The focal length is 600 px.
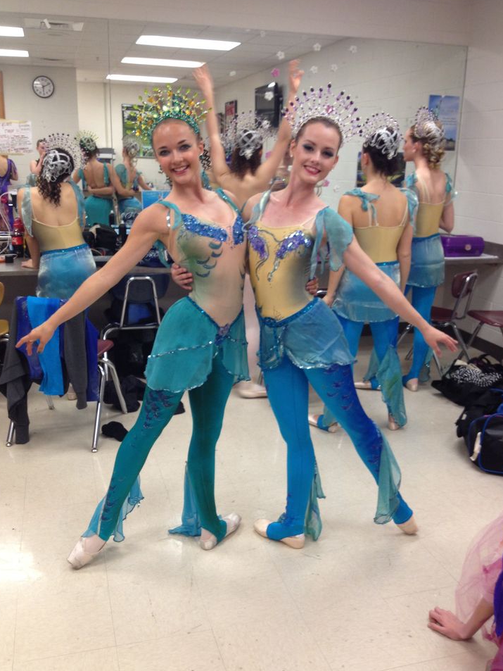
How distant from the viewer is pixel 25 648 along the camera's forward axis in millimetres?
1789

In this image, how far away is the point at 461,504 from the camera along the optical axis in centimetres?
258

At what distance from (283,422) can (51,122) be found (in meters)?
3.00

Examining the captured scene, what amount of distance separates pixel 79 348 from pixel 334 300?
4.37ft

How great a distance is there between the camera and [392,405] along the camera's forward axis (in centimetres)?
318

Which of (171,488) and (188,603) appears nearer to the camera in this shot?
(188,603)

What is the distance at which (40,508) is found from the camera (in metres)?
2.49

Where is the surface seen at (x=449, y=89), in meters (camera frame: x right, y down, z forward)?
(1.54, -1.91, 4.69)

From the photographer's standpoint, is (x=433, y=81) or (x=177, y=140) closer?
(x=177, y=140)

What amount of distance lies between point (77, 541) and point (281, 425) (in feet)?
2.97

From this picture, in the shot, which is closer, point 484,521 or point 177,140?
point 177,140

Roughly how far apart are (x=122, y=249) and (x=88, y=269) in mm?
1582

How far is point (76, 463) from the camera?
9.41 feet

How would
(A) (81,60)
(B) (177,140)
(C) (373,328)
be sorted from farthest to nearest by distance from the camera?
(A) (81,60), (C) (373,328), (B) (177,140)

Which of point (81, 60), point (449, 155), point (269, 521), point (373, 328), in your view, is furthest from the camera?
point (449, 155)

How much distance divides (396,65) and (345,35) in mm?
471

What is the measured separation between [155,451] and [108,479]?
1.07ft

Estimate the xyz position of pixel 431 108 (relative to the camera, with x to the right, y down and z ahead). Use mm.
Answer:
(1393, -1758, 4666)

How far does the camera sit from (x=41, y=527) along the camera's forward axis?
2.37m

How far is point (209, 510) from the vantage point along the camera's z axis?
7.24 feet

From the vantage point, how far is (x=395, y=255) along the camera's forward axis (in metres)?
3.16

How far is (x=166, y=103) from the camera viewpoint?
1.88m

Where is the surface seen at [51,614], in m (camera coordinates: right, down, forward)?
(-0.64, 0.89, 1.92)
